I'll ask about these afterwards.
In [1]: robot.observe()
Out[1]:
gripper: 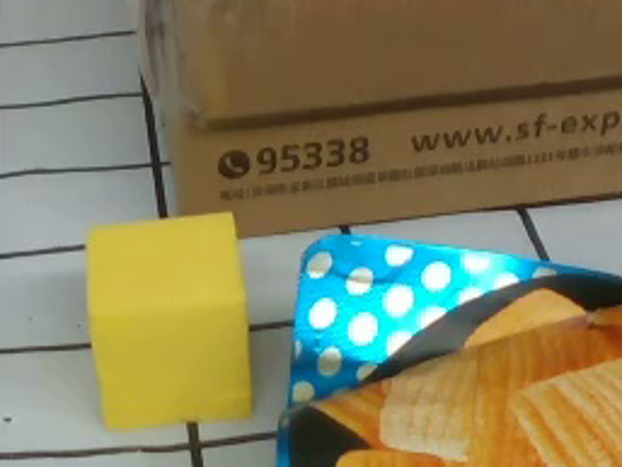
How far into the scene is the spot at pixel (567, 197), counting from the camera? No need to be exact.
41 centimetres
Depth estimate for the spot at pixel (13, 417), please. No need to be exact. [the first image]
34 centimetres
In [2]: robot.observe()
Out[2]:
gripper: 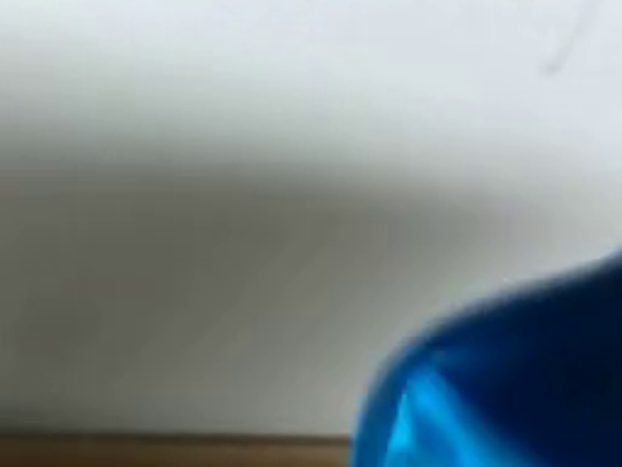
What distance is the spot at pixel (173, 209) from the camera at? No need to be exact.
31 centimetres
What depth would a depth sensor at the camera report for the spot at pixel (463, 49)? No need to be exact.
31 centimetres
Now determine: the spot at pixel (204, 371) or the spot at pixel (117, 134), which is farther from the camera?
the spot at pixel (204, 371)
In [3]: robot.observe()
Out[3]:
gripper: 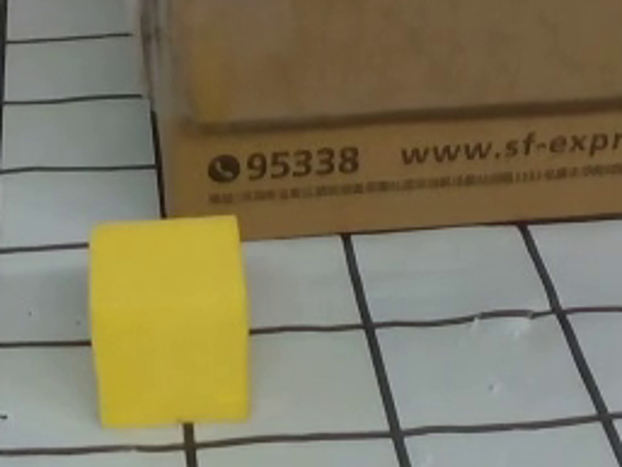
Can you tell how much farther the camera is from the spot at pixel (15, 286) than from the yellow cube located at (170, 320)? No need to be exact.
6 centimetres
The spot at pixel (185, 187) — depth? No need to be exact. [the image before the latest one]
31 centimetres
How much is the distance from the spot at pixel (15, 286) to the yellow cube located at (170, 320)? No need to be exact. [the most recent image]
8 centimetres
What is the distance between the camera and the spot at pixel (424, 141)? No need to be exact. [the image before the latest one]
33 centimetres
